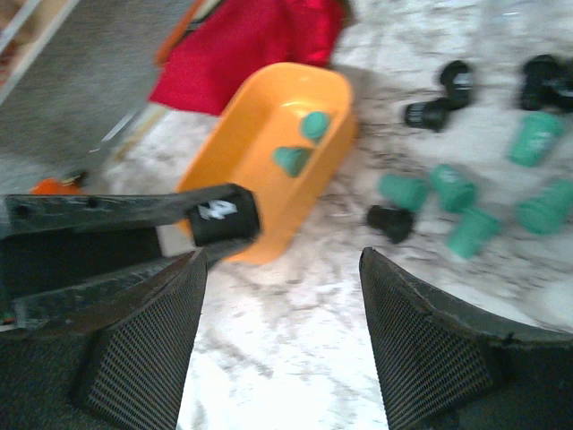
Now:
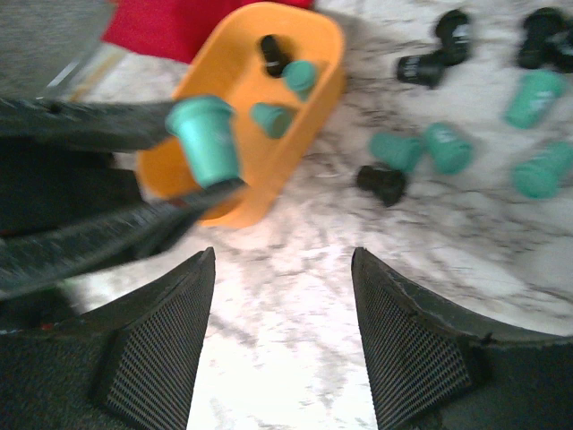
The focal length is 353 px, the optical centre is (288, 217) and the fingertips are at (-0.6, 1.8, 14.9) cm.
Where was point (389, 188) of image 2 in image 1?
[396, 225]
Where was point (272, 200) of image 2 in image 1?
[290, 237]
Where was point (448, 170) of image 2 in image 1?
[453, 209]
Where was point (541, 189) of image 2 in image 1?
[546, 225]
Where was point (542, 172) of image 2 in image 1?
[545, 209]
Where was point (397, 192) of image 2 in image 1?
[404, 229]
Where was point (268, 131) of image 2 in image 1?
[287, 171]
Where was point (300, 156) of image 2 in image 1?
[316, 196]
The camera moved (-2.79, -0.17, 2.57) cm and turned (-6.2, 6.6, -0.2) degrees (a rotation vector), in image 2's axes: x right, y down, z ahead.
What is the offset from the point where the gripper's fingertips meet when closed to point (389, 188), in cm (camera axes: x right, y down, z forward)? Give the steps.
In image 1: (396, 225)
Lens distortion: small
With the camera's turn undone = (396, 225) rotated by (6.2, -6.6, 0.2) degrees = (353, 187)
Disparity in x = 353 − 389 = -36 px
Pixels from centre = 353 − 288 = 65 px
Depth = (focal length × move right − pixels from centre × move ahead) ÷ disparity = (353 × (-2.79) − 65 × 2.57) ÷ (-36) = (-984.87 − 167.05) ÷ (-36) = -1151.92 ÷ (-36) = 32.0 cm
Right of the camera = (x − centre x) × depth ÷ focal length = (389 − 288) × 32.0 ÷ 353 = 9.2 cm
Down from the camera = (y − centre y) × depth ÷ focal length = (188 − 217) × 32.0 ÷ 353 = -2.6 cm
Offset = (right, down, depth) − fingertips = (9.2, -2.6, 32.0) − (-0.6, 1.8, 14.9) = (9.8, -4.4, 17.1) cm
Between the fingers? no
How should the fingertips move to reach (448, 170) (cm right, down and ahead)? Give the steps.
In image 1: (453, 209)
Lens distortion: small
With the camera's turn undone = (453, 209) rotated by (6.2, -6.6, 0.2) degrees = (407, 172)
Disparity in x = 407 − 448 = -41 px
Pixels from centre = 407 − 288 = 119 px
Depth = (focal length × move right − pixels from centre × move ahead) ÷ disparity = (353 × (-2.79) − 119 × 2.57) ÷ (-41) = (-984.87 − 305.83) ÷ (-41) = -1290.7 ÷ (-41) = 31.5 cm
Right of the camera = (x − centre x) × depth ÷ focal length = (448 − 288) × 31.5 ÷ 353 = 14.3 cm
Down from the camera = (y − centre y) × depth ÷ focal length = (170 − 217) × 31.5 ÷ 353 = -4.2 cm
Offset = (right, down, depth) − fingertips = (14.3, -4.2, 31.5) − (-0.6, 1.8, 14.9) = (14.9, -6.0, 16.6) cm
Between the fingers? no
